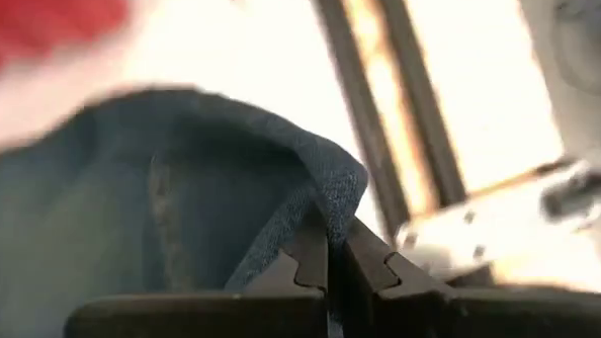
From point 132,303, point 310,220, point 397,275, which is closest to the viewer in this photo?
point 132,303

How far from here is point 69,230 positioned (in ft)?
0.761

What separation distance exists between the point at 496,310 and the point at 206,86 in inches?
9.96

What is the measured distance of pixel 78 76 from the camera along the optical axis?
0.791 feet

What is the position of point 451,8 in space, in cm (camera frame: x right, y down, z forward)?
(13.7, -14.6, 29.6)

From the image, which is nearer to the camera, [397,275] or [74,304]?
[397,275]

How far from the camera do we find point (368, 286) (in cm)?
6.2

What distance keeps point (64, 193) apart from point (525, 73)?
40.4 centimetres

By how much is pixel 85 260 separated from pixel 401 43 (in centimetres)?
30.5

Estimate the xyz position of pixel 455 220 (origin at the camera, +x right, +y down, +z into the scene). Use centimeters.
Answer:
(13.0, 4.3, 27.4)

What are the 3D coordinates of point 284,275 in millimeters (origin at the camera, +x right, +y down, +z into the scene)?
(-3, 20, 63)

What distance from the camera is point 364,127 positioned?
272 mm

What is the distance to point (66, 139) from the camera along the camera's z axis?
23.6 cm

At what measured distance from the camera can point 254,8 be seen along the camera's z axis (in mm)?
263

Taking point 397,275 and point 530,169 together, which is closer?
point 397,275

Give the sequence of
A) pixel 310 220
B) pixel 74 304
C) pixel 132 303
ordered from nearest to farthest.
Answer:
pixel 132 303
pixel 310 220
pixel 74 304

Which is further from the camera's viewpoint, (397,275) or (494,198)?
(494,198)

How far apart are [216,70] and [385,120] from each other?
145mm

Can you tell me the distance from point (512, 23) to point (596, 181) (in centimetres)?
16.3

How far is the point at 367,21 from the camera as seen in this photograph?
0.937ft

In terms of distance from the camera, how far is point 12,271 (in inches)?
8.85

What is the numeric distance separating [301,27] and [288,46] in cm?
1.9

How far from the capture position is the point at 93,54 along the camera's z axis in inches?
9.61
